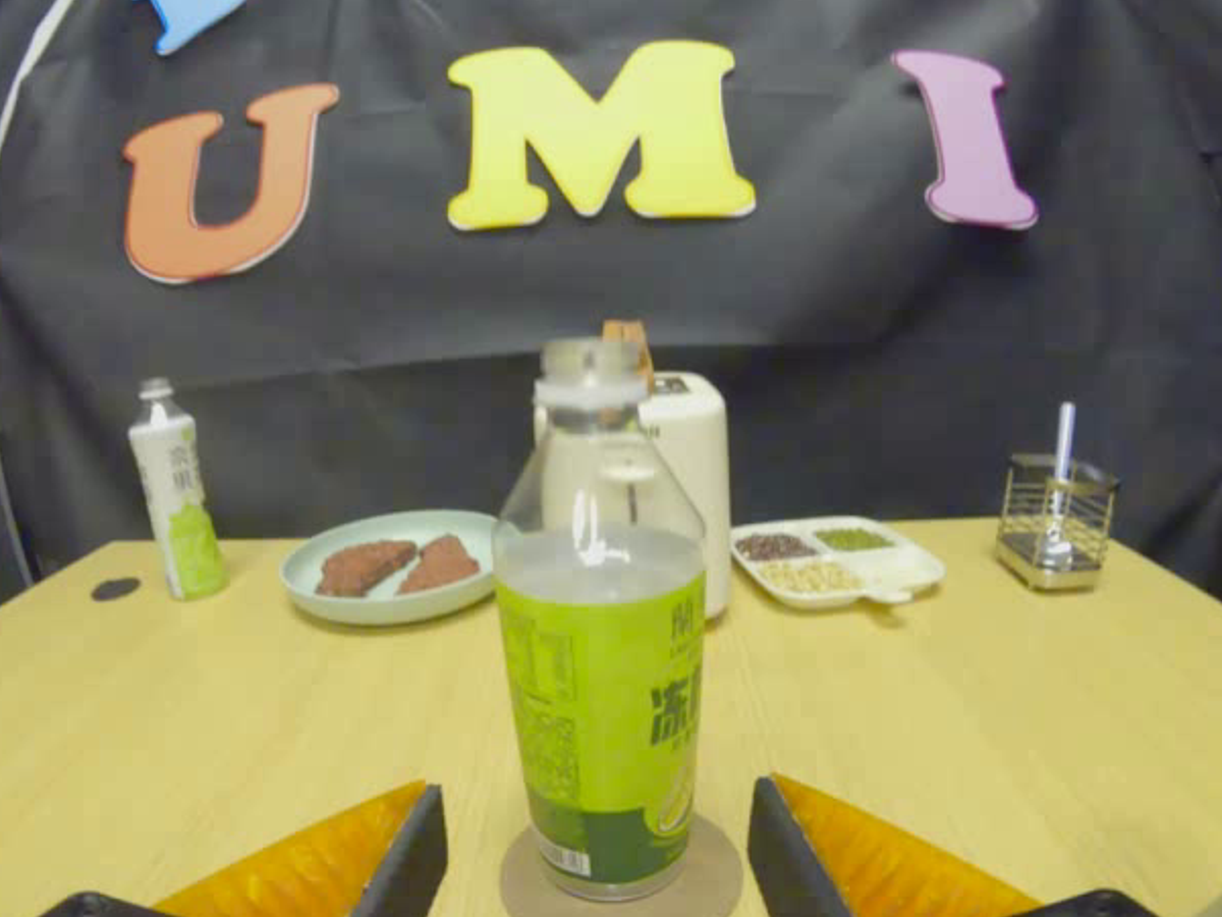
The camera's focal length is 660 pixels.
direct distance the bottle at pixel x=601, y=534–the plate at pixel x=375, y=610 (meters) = 0.311
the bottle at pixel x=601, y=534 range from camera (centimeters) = 15.9
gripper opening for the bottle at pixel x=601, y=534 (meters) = 0.052
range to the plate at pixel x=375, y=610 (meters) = 0.422
